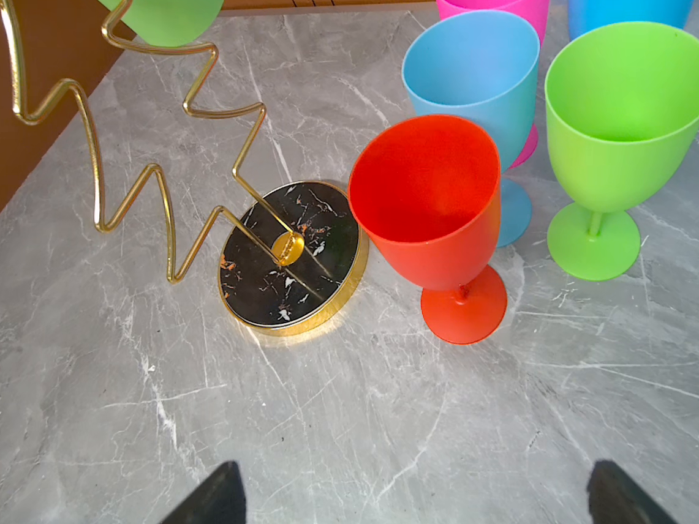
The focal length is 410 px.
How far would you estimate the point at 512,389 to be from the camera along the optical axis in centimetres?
30.7

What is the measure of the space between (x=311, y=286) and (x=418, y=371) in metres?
0.12

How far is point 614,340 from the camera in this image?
0.953ft

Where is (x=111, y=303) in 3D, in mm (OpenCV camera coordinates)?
(-259, 42, 515)

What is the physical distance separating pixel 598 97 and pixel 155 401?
45.1 centimetres

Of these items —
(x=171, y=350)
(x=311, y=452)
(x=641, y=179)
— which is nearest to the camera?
(x=641, y=179)

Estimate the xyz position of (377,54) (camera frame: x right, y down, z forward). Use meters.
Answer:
(0.040, -0.257, 0.537)

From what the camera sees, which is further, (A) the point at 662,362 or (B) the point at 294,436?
(B) the point at 294,436

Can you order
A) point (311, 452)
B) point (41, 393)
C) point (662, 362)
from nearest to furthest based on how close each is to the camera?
1. point (662, 362)
2. point (311, 452)
3. point (41, 393)

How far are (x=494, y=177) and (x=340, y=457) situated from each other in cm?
24.1

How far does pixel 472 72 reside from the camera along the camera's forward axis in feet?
0.92

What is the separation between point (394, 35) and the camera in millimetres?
542

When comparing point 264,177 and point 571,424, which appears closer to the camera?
point 571,424

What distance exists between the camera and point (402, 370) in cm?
34.8

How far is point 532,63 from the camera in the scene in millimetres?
242

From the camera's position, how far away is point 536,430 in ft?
0.95

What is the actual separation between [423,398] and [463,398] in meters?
0.03

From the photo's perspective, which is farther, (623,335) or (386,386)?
(386,386)

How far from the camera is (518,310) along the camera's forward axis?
1.079ft

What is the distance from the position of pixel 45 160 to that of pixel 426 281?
2.296ft

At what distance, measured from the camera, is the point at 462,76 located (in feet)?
0.92

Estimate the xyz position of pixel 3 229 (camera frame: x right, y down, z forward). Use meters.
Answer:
(-0.470, -0.044, 0.660)

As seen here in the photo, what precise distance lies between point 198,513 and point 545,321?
0.980ft
